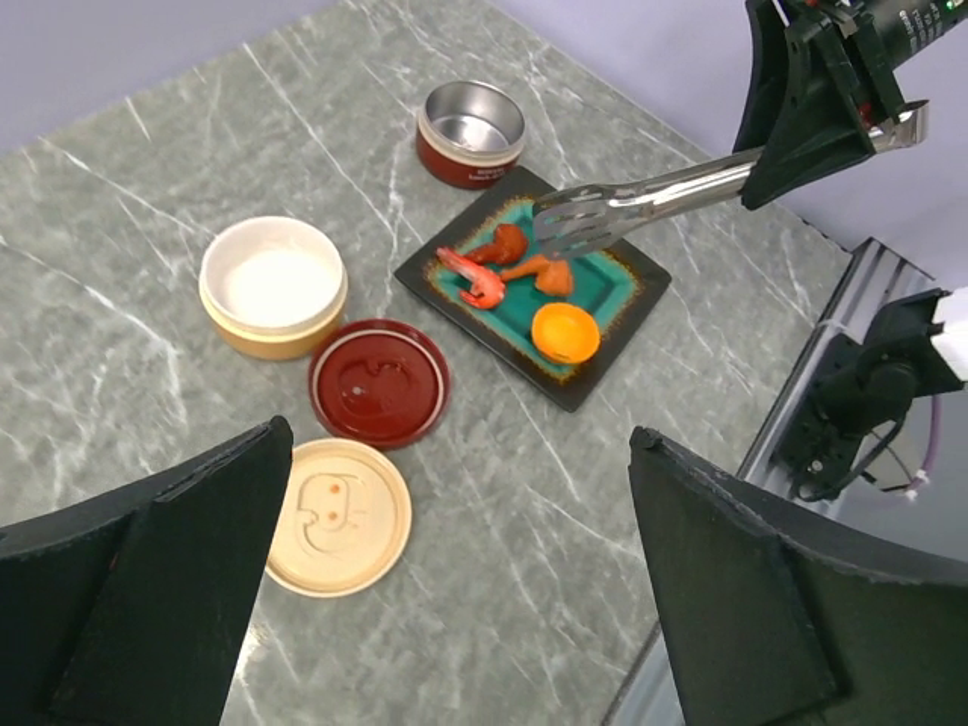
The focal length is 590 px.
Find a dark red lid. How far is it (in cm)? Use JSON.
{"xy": [380, 383], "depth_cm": 50.7}
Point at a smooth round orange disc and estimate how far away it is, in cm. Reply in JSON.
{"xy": [563, 331], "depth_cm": 53.2}
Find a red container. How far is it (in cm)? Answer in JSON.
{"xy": [472, 127], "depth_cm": 66.5}
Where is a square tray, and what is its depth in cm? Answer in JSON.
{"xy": [608, 341], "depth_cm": 56.6}
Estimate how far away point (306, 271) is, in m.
0.52
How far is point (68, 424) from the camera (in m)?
0.44
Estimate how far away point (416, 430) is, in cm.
49.0
